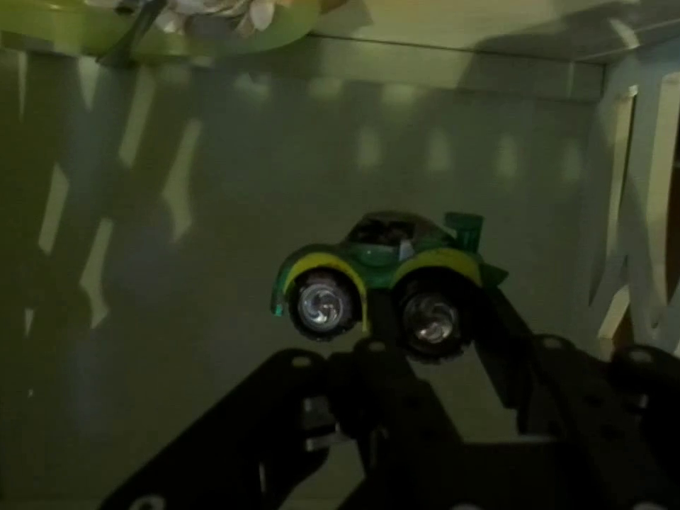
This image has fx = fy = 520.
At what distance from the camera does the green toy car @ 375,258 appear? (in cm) 17.6
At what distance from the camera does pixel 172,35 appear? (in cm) 26.4
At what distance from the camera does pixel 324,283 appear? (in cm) 17.5
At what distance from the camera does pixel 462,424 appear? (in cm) 35.8
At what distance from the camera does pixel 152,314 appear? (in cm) 32.4
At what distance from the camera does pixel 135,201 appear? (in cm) 31.4
